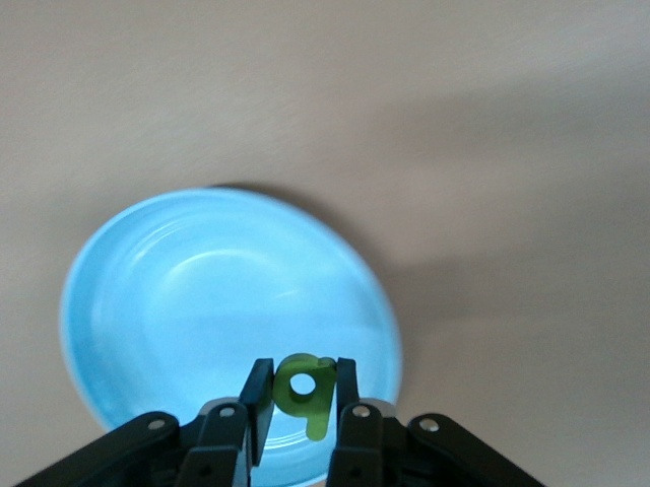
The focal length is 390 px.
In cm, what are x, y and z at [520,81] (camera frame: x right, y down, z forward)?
(9.6, -8.3, 19.4)

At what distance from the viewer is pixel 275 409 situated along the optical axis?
257mm

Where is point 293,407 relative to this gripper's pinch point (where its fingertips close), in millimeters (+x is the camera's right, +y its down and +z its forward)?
(-3, -2, -15)

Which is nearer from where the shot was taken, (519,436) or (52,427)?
(519,436)

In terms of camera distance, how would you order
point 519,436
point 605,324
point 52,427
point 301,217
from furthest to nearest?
point 52,427, point 519,436, point 605,324, point 301,217

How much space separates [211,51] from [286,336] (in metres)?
0.166

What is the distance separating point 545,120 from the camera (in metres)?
0.198

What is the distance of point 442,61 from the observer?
196 mm

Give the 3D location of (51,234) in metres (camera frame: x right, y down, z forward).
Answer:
(-0.175, -0.008, 0.247)

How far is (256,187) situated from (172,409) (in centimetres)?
16.3

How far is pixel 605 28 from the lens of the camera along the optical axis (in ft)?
0.605

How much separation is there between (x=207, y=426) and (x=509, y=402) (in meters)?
0.204

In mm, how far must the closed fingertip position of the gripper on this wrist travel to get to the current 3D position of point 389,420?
52

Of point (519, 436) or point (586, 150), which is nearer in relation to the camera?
point (586, 150)

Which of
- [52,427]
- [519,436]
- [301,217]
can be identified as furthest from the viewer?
[52,427]

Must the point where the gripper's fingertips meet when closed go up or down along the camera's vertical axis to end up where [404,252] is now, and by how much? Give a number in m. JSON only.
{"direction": "up", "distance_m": 0.060}

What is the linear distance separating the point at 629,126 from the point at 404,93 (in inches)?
4.43

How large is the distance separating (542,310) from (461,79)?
0.137m

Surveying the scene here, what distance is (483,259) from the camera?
221 mm

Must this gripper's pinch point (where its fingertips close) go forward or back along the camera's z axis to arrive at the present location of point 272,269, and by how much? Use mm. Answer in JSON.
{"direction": "forward", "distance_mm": 67}

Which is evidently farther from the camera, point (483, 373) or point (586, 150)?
point (483, 373)

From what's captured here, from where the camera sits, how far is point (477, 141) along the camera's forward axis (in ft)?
0.670

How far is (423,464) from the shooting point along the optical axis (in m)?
0.104

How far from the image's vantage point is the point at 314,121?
21.0cm

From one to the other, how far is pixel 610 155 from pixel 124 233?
265 mm

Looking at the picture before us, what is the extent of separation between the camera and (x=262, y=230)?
8.73 inches

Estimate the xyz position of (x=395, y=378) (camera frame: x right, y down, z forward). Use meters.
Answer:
(0.037, 0.072, 0.217)
